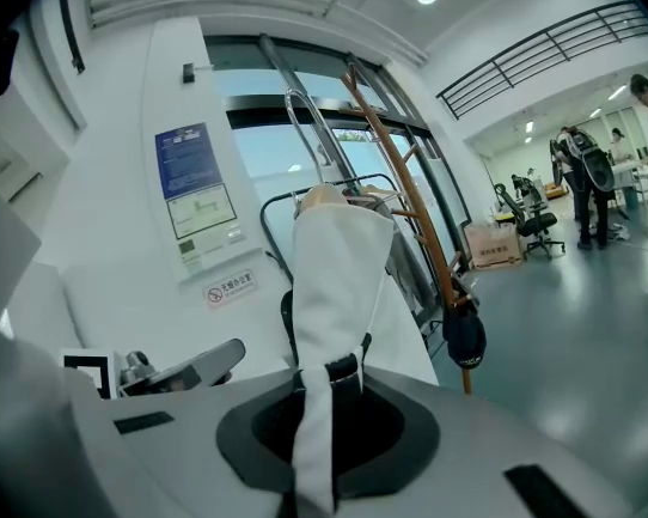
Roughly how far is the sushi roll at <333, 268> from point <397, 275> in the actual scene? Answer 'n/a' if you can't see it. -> n/a
Tell me how far into the scene the dark cap sits, measured from the camera. Answer 'n/a' if you can't see it. -> 17.1 in
Depth estimate for point <316, 373>, please. -> 3.1 in
